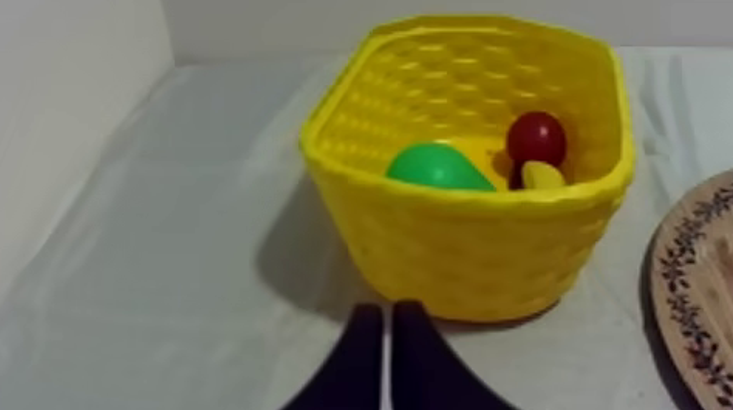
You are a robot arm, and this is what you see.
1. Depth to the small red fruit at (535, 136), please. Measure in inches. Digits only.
17.5
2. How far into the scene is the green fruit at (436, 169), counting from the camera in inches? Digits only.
14.8
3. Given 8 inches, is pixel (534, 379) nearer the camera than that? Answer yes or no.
No
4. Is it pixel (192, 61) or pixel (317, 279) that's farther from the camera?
pixel (192, 61)
